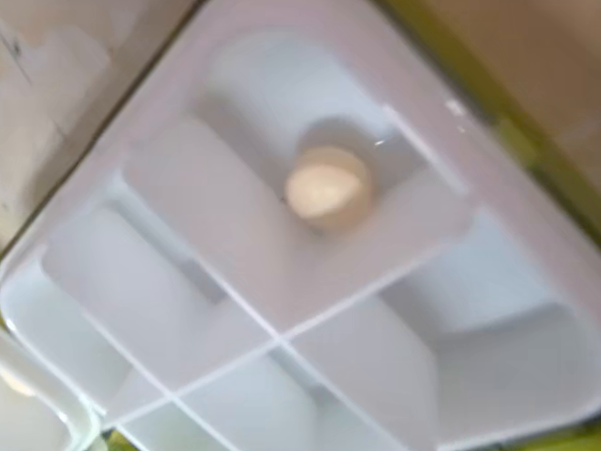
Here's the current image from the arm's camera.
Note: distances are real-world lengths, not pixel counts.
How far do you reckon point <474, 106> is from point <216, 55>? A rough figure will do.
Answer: roughly 3 centimeters
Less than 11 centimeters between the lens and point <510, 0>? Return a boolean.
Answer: true
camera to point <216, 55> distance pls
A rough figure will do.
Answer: 8 centimeters from the camera.
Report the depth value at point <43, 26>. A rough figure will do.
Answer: Depth: 9 centimeters.
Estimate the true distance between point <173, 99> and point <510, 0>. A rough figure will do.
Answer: About 4 centimeters.
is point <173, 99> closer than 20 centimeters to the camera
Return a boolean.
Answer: true
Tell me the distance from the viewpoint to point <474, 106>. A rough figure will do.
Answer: That's 8 centimeters.
